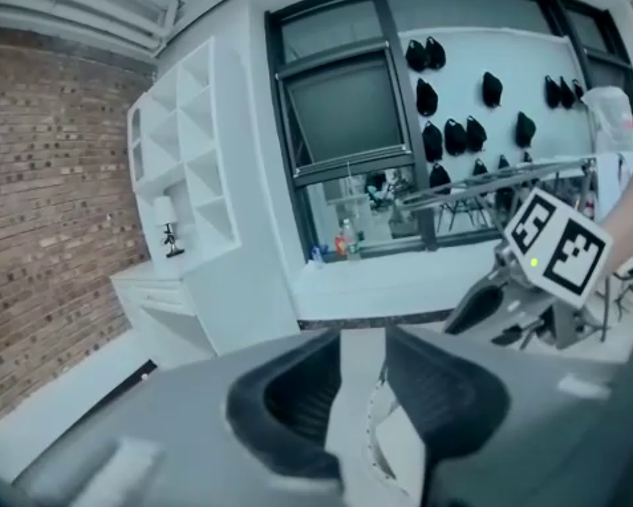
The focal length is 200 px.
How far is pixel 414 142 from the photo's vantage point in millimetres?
1007

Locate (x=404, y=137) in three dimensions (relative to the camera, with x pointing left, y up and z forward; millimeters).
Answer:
(-531, 730, 1038)

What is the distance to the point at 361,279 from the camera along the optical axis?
1.235 meters

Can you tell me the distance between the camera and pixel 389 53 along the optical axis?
85.6cm

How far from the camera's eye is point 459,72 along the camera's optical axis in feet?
2.603

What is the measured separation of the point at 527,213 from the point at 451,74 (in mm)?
1527

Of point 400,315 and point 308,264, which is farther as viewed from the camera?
point 308,264

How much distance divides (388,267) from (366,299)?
255 millimetres

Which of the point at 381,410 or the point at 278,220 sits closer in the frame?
the point at 381,410

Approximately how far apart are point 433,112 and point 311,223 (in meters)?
1.234

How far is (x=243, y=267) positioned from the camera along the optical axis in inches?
38.22

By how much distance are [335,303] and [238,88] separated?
4.683ft

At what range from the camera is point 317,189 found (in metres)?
1.567

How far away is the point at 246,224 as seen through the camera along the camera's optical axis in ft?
3.328

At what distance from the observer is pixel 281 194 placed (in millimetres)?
1319

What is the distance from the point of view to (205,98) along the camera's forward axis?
80.5cm

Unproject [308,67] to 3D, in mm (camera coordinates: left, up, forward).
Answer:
(121, 1288, 1062)

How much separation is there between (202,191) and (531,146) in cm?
216.7

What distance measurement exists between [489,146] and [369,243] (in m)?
1.155

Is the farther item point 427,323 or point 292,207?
point 292,207

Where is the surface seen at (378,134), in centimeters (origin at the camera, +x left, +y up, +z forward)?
(-42.8, 86.0, 123.5)
